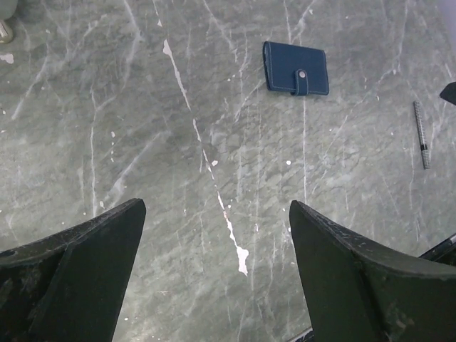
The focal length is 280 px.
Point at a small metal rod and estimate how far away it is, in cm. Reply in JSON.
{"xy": [422, 135], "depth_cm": 50.6}
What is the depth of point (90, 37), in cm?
33.7
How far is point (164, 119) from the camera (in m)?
0.354
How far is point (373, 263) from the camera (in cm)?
6.7
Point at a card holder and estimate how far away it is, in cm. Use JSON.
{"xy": [296, 69], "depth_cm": 41.6}
